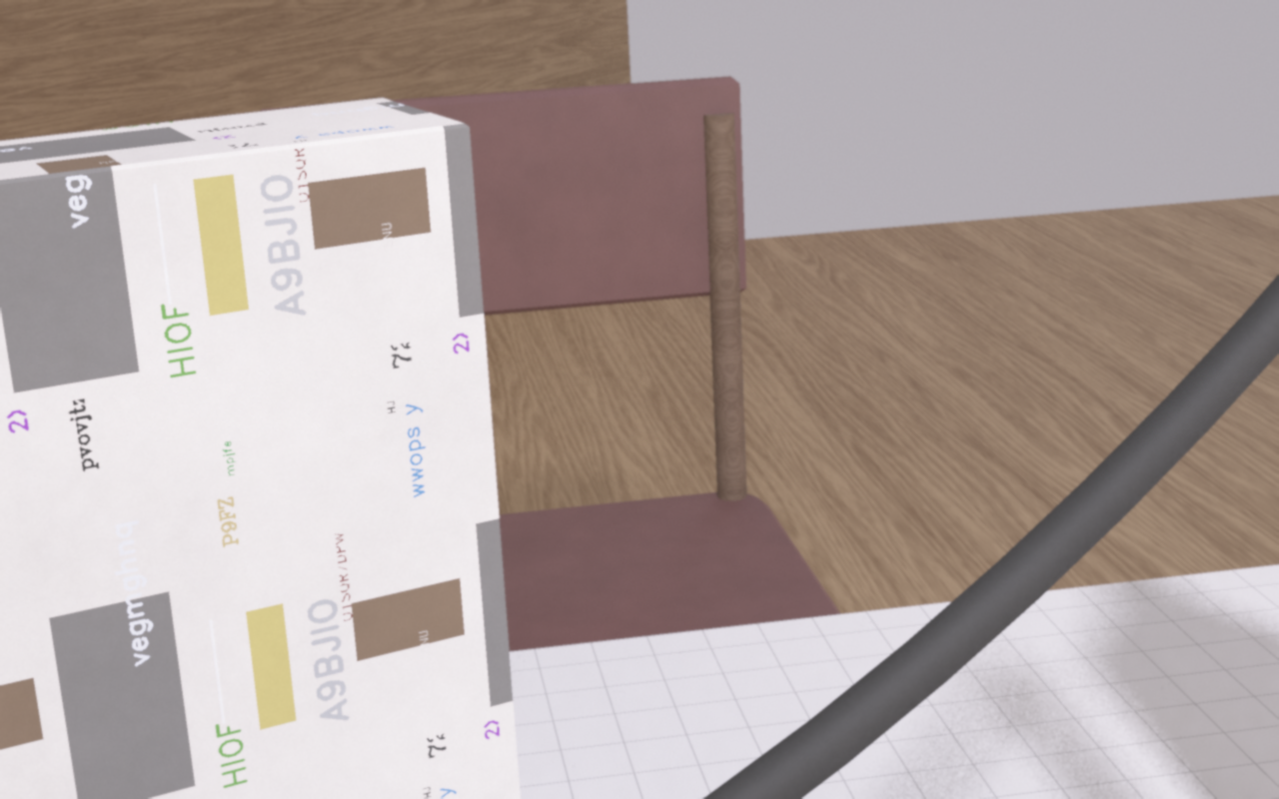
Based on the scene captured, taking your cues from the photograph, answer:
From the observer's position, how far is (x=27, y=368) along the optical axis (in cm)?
36.7

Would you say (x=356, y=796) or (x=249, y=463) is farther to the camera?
(x=356, y=796)

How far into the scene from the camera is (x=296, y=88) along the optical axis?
15.342 feet

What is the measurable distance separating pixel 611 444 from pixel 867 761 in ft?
8.60

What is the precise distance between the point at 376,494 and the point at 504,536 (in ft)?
4.11

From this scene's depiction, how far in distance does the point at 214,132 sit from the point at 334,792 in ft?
0.50

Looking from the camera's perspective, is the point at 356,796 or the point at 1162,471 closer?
the point at 1162,471

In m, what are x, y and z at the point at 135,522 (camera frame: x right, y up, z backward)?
(-0.106, -0.026, -0.385)

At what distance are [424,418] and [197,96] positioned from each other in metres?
4.20

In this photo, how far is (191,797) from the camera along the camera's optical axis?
15.99 inches

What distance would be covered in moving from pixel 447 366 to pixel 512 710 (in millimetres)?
88

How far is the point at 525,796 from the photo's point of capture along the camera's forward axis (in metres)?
0.69

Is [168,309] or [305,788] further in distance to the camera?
[305,788]

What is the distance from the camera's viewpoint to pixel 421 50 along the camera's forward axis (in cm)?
503.2

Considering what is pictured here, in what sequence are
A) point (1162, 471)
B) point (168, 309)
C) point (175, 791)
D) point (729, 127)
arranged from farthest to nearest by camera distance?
point (729, 127) → point (175, 791) → point (168, 309) → point (1162, 471)

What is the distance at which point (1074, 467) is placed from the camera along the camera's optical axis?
10.137 ft

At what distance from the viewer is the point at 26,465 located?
372 mm

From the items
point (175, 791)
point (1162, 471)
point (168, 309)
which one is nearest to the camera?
point (1162, 471)

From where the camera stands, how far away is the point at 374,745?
16.69 inches

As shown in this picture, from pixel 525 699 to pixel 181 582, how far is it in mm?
392

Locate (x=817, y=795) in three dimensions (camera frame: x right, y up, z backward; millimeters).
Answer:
(66, -148, -684)

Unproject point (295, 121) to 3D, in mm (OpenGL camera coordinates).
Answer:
(-77, 63, -413)

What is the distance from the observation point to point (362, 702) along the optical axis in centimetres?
42.0
